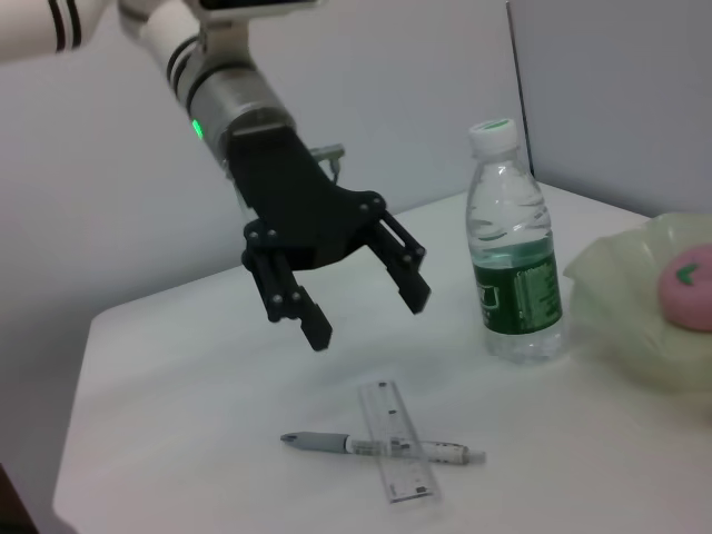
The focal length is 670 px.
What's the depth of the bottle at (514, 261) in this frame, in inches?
18.8 inches
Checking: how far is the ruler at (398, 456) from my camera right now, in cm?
44.4 centimetres
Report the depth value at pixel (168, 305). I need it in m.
0.814 metres
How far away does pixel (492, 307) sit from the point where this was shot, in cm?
50.0 centimetres
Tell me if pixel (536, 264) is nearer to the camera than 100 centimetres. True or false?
true
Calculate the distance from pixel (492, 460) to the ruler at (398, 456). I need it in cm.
6.1 centimetres
